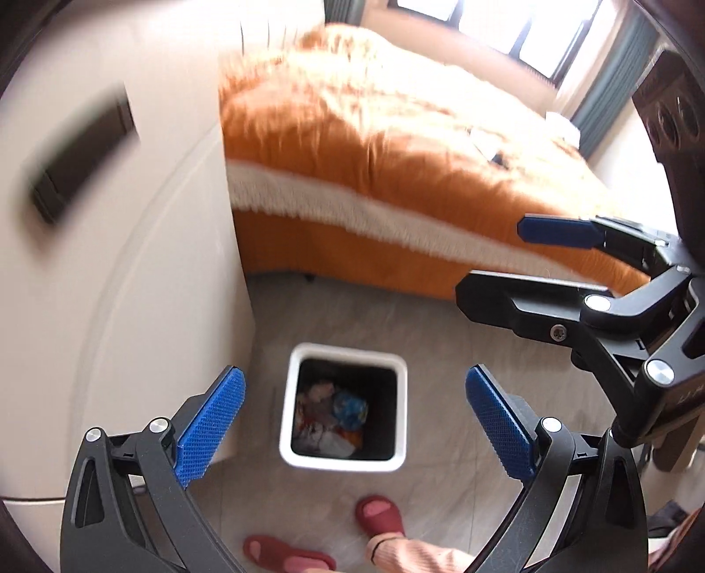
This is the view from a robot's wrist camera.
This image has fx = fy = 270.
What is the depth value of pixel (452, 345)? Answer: about 34.2 inches
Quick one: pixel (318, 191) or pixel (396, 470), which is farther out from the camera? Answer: pixel (396, 470)
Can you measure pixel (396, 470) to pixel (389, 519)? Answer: about 5.9 inches
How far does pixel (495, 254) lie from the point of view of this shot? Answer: about 22.4 inches
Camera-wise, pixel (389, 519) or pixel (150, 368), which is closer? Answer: pixel (150, 368)
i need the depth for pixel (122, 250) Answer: about 4.7 inches
